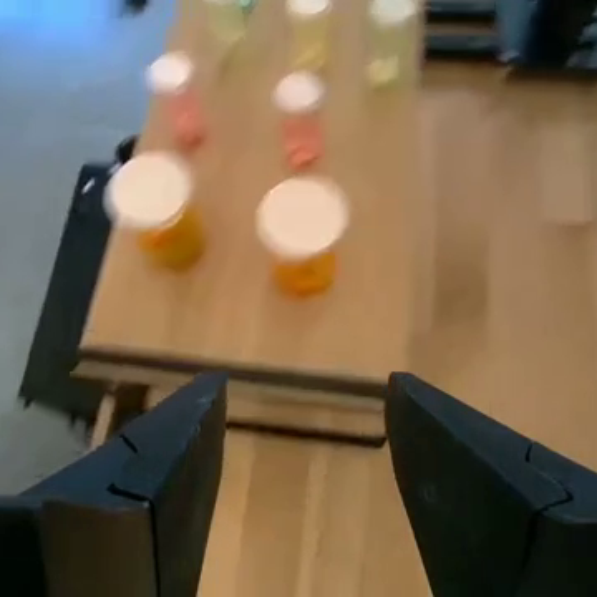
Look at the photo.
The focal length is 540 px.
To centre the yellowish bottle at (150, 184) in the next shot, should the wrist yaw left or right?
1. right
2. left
2
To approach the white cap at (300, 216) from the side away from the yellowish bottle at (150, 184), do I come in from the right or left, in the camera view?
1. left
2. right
2
